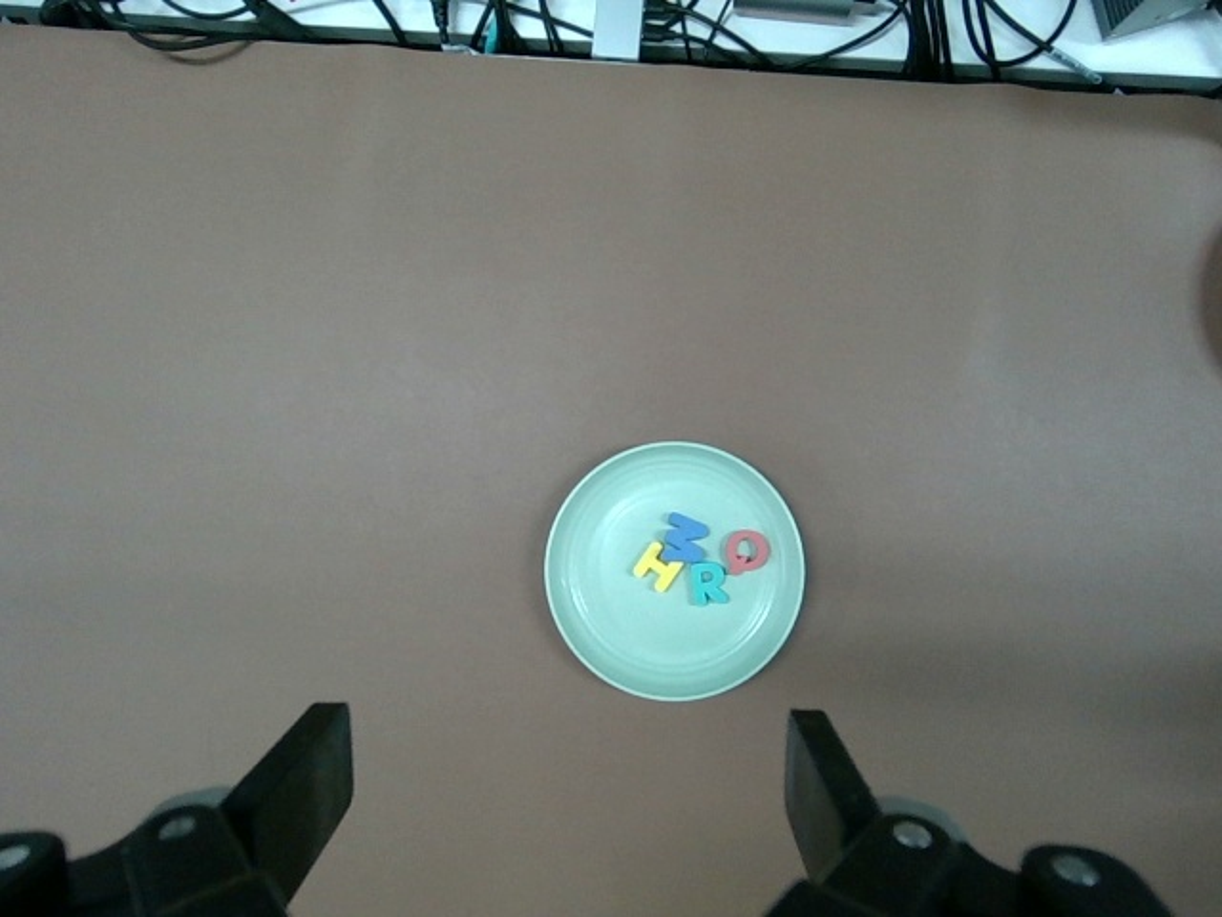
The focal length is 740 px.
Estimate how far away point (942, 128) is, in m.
0.60
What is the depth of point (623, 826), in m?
0.59
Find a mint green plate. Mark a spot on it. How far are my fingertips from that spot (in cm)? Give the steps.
Where the fingertips would meet: at (570, 746), depth ~ 16.4 cm
Mint green plate: at (663, 648), depth ~ 58.9 cm
Forward = object depth - fingertip depth = 58.9 - 16.4 = 42.5 cm
Right of the fingertips ~ 4.7 cm
Down from the fingertips ~ 8.2 cm
Total distance = sqrt(forward**2 + right**2 + down**2) = sqrt(42.5**2 + 4.7**2 + 8.2**2) = 43.5 cm
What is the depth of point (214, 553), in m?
0.61
